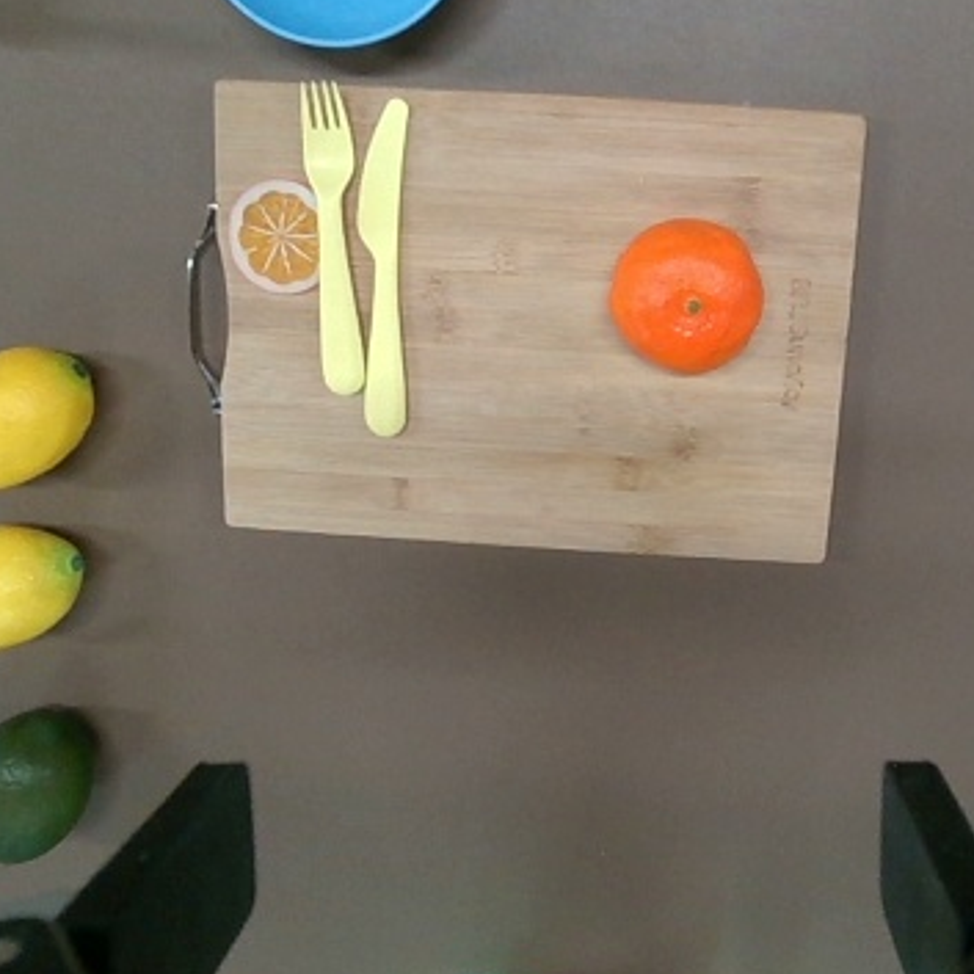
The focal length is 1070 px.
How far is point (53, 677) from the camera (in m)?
0.609
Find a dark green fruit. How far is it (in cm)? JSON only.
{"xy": [26, 782], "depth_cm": 56.3}
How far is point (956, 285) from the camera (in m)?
0.562
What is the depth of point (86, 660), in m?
0.607
